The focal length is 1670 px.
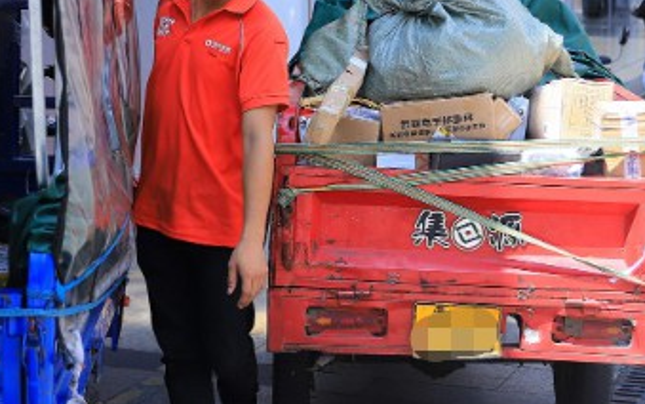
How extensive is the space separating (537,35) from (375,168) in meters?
1.08

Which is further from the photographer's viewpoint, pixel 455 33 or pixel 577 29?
pixel 577 29

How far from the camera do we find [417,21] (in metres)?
6.26

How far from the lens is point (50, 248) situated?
13.8 ft

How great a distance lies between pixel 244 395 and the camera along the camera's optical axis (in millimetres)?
5495

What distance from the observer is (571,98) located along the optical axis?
241 inches

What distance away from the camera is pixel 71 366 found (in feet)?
14.2

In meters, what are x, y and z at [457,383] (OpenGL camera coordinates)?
(0.56, -0.75, -6.90)

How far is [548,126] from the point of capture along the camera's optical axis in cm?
605

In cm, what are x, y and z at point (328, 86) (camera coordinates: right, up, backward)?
(2, 43, -630)

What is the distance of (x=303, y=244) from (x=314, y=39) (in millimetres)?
1136

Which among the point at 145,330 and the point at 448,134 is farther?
the point at 145,330

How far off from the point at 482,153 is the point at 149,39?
4.49m

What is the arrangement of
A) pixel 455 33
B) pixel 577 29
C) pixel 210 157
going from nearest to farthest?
pixel 210 157
pixel 455 33
pixel 577 29

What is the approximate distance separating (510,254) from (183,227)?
3.84ft

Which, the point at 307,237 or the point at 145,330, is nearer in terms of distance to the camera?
the point at 307,237

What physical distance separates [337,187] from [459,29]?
0.91 m

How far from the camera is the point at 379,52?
623 centimetres

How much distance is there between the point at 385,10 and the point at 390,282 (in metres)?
1.34

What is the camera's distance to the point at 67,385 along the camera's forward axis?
4318 millimetres

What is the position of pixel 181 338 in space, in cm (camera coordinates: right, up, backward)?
(-43, -42, -524)

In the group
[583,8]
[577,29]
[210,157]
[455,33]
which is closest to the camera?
[210,157]

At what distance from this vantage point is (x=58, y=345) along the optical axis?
425 centimetres
